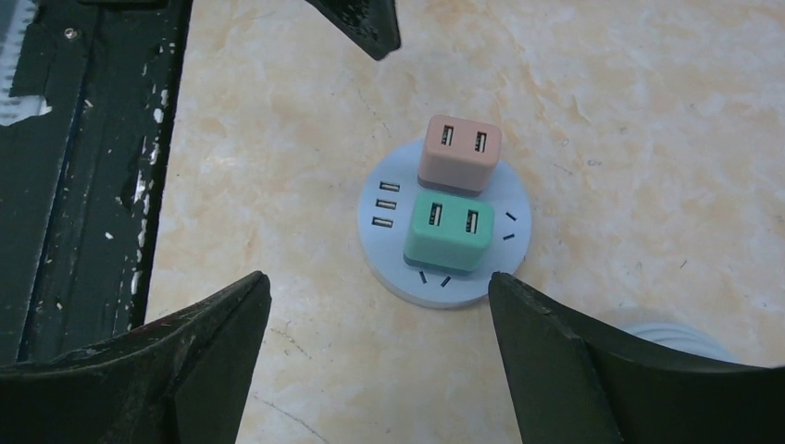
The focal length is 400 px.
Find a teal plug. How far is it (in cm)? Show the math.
Location: (451, 224)
Edge pixels: (409, 226), (490, 242)
Apparent size = sqrt((490 - 409)^2 + (242 - 226)^2) = 83 px
True size ≈ 3.9 cm
Distance = focal length * true size / apparent size = 400 * 3.9 / 83 = 18.8 cm
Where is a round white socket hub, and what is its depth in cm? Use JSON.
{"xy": [434, 289], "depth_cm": 23.4}
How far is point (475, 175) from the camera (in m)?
0.218
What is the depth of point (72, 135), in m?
0.286
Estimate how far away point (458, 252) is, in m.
0.199
